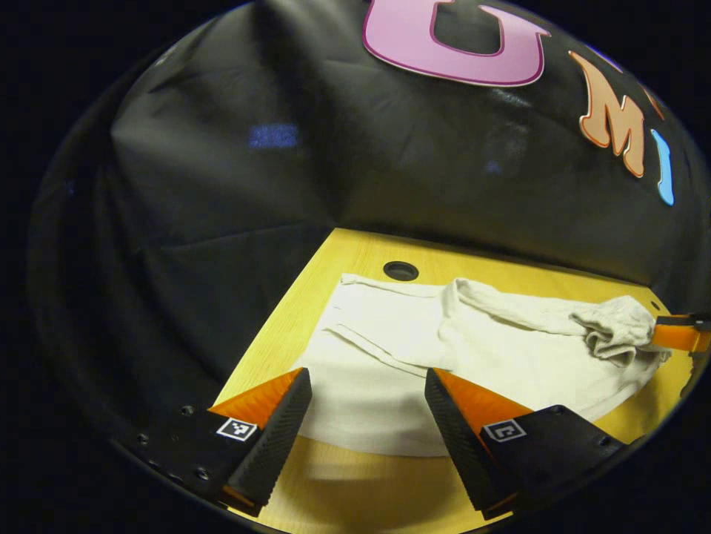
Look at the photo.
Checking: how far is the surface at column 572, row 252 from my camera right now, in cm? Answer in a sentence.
The surface at column 572, row 252 sits 35.1 cm from the camera.
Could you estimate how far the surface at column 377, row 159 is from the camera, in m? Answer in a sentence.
From where the picture was taken, the surface at column 377, row 159 is about 0.328 m away.
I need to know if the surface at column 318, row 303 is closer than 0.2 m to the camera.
Nope.
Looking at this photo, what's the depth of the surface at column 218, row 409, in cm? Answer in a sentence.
The range from the camera to the surface at column 218, row 409 is 8.0 cm.
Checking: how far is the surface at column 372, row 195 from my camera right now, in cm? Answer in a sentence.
The distance between the lens and the surface at column 372, row 195 is 37.8 cm.
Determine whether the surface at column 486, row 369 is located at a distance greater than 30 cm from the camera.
Nope.
